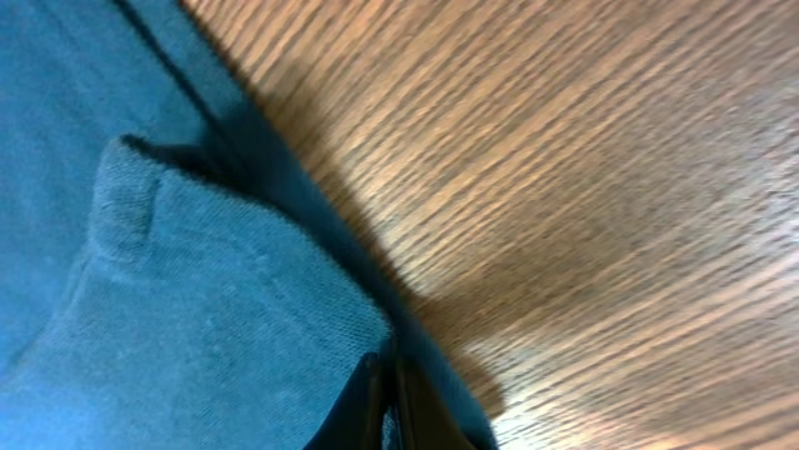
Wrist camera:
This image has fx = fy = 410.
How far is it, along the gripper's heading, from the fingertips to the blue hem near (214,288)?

24 millimeters

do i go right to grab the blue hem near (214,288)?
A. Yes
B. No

B

